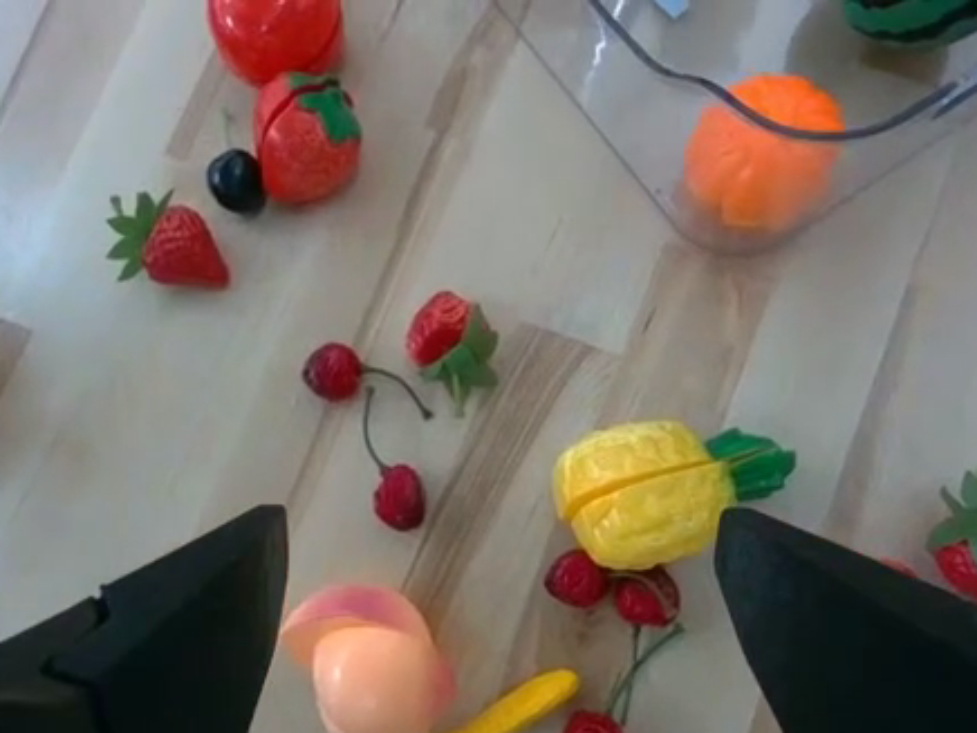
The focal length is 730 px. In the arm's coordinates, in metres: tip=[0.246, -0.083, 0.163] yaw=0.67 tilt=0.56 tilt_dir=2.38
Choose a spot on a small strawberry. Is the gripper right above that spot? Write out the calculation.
Small strawberry: pixel (449, 332)
Where the gripper would land: (507, 553)
Offset right in the picture ≈ -0.019 m
Offset up in the picture ≈ 0.078 m
Picture right, in the arm's axes = (cos(yaw), sin(yaw)) = (cos(0.67), sin(0.67)) = (0.784, 0.621)
Picture up, in the arm's axes = (-sin(yaw), cos(yaw)) = (-0.621, 0.784)
Move = offset right × picture right + offset up × picture up = -0.019 × (0.784, 0.621) + 0.078 × (-0.621, 0.784) = (-0.063, 0.049) m
Goal = tip + move = (0.246, -0.083) + (-0.063, 0.049) = (0.183, -0.034) m
Distance to move = √((-0.063)² + 0.049²) = 0.080 m
Lined up (within 0.02 m)? 0.080 ≥ 0.02, so no
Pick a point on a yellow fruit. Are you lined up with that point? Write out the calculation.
Yellow fruit: pixel (644, 483)
Where the gripper would land: (507, 553)
Offset right in the picture ≈ 0.043 m
Offset up in the picture ≈ 0.021 m
Picture right, in the arm's axes = (cos(yaw), sin(yaw)) = (cos(0.67), sin(0.67)) = (0.784, 0.621)
Picture up, in the arm's axes = (-sin(yaw), cos(yaw)) = (-0.621, 0.784)
Move = offset right × picture right + offset up × picture up = 0.043 × (0.784, 0.621) + 0.021 × (-0.621, 0.784) = (0.021, 0.043) m
Goal = tip + move = (0.246, -0.083) + (0.021, 0.043) = (0.267, -0.040) m
Distance to move = √(0.021² + 0.043²) = 0.048 m
Lined up (within 0.02 m)? 0.048 ≥ 0.02, so no
